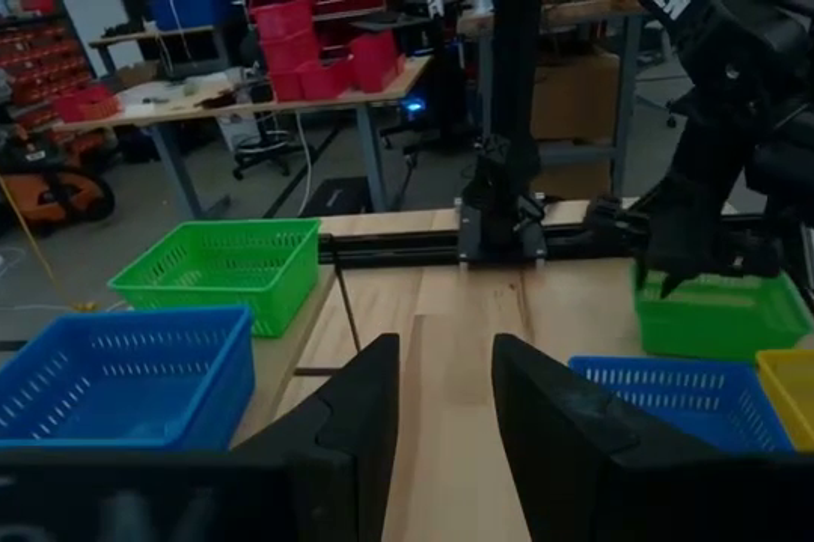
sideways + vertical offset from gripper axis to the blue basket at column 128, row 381 21.6 cm to the left; 13.9 cm down.
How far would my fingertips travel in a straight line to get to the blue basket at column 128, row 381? ~33.3 cm.
